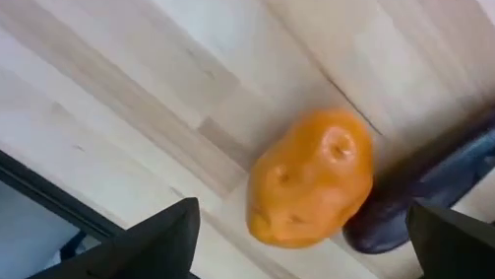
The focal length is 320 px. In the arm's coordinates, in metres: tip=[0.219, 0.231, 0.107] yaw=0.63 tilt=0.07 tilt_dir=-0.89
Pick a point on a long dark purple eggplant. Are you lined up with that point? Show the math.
Long dark purple eggplant: pixel (450, 173)
Going straight down, the gripper lands at: (299, 138)
Gap right in the image ≈ 0.097 m
Gap up in the image ≈ -0.028 m
Image right, in the arm's axes = (cos(yaw), sin(yaw)) = (cos(0.63), sin(0.63)) = (0.808, 0.589)
Image up, in the arm's axes = (-sin(yaw), cos(yaw)) = (-0.589, 0.808)
Move = gap right * image right + gap up * image up = 0.097 * (0.808, 0.589) + (-0.028) * (-0.589, 0.808) = (0.095, 0.035) m
Target = tip + move = (0.219, 0.231) + (0.095, 0.035) = (0.314, 0.266) m
Distance to move = sqrt(0.095^2 + 0.035^2) = 0.101 m
Lined up (within 0.02 m)? 0.101 >= 0.02, so no
